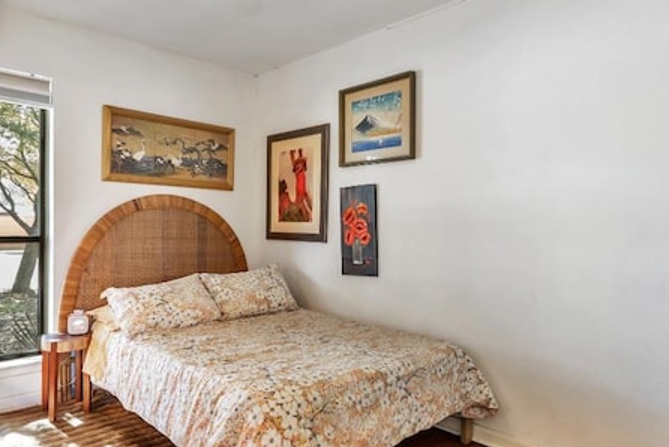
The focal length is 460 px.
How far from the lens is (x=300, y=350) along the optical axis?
7.66 feet

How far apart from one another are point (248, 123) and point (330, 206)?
1.22 m

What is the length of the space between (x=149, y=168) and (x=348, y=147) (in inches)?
58.7

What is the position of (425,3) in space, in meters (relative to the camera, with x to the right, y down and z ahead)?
(0.54, -1.31, 2.79)

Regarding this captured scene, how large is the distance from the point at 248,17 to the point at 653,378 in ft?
9.64

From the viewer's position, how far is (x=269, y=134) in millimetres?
3921

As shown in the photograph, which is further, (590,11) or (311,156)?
(311,156)

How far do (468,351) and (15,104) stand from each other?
3.20 meters

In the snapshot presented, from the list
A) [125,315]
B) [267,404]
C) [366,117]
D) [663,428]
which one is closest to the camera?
[267,404]

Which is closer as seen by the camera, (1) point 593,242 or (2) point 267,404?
(2) point 267,404

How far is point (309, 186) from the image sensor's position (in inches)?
140

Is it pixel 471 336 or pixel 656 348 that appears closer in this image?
pixel 656 348

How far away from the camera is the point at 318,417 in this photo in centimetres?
175

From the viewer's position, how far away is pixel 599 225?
7.40 feet

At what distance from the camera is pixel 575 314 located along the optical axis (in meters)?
2.32

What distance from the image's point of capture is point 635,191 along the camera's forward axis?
7.11ft

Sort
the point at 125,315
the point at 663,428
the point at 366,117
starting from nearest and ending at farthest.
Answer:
the point at 663,428 → the point at 125,315 → the point at 366,117

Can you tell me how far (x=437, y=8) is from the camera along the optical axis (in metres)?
2.83

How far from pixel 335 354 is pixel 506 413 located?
41.7 inches

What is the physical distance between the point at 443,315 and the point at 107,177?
244 cm

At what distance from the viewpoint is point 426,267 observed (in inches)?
113

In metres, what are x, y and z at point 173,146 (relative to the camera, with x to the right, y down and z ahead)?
(-1.25, -0.60, 3.48)

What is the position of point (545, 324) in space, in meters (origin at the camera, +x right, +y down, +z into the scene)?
(1.08, 0.52, 2.41)
